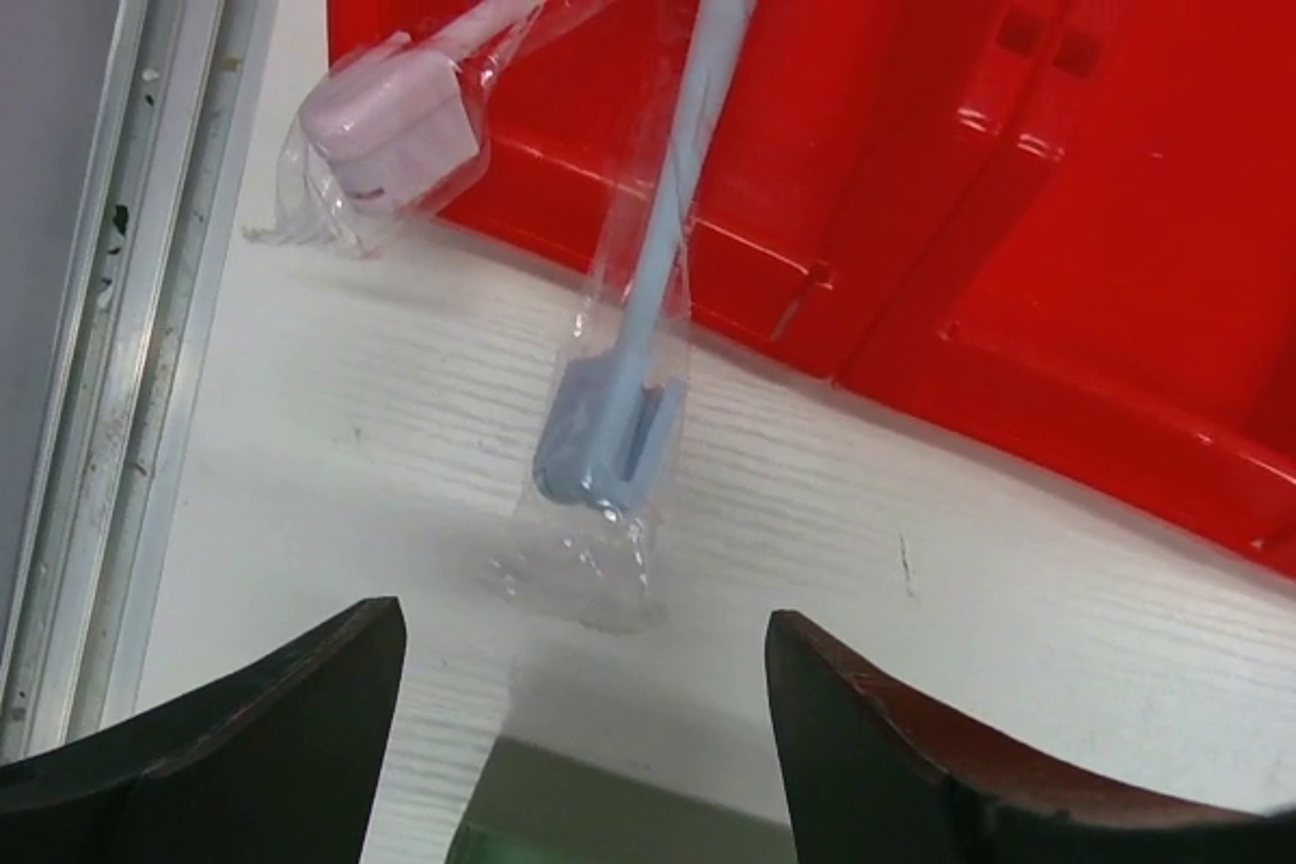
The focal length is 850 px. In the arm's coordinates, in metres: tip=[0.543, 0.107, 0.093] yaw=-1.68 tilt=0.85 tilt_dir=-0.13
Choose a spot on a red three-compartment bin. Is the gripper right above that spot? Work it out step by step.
Red three-compartment bin: pixel (1014, 221)
Going straight down, the gripper lands at: (589, 582)
Error right in the picture: about 0.077 m
Error up in the picture: about 0.072 m
Picture right, in the arm's axes = (cos(yaw), sin(yaw)) = (cos(-1.68), sin(-1.68)) = (-0.109, -0.994)
Picture up, in the arm's axes = (-sin(yaw), cos(yaw)) = (0.994, -0.109)
Move = error right * picture right + error up * picture up = 0.077 * (-0.109, -0.994) + 0.072 * (0.994, -0.109) = (0.063, -0.084) m
Target = tip + move = (0.543, 0.107) + (0.063, -0.084) = (0.606, 0.023) m
Length of the move = sqrt(0.063^2 + (-0.084)^2) = 0.105 m
Lined up (within 0.02 m)? 0.105 >= 0.02, so no
